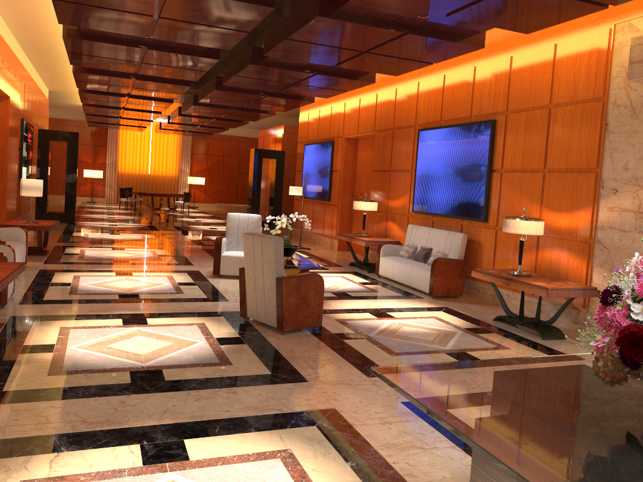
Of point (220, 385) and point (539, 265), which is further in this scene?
point (539, 265)

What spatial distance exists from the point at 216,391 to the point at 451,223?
5716 mm

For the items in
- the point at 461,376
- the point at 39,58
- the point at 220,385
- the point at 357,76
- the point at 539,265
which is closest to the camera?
the point at 461,376

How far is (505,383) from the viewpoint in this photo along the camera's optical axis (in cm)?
223

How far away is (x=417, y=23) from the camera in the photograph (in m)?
6.25

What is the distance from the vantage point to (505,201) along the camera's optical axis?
7.60 m

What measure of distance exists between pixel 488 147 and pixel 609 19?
2.26m

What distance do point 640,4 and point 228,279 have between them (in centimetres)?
621

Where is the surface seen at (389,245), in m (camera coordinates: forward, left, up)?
(9.42, -1.15, -0.45)

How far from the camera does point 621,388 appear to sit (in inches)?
89.1

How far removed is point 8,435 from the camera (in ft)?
10.1

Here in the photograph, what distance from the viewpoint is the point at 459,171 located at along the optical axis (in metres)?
8.51

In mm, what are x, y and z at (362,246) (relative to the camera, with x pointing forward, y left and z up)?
(12490, -923, -619)

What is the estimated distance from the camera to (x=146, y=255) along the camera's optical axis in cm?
1017

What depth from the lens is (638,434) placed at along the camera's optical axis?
5.96 ft

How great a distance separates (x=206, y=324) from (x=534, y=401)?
13.5ft

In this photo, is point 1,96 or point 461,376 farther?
point 1,96

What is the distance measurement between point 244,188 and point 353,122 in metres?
17.1

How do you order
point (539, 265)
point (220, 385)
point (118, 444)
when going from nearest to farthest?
point (118, 444), point (220, 385), point (539, 265)

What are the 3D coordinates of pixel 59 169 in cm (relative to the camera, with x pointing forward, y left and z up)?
(2553, 1200, 228)

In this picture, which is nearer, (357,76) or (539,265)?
(539,265)

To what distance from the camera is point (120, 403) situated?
358 centimetres

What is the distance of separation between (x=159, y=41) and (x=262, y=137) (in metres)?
13.8
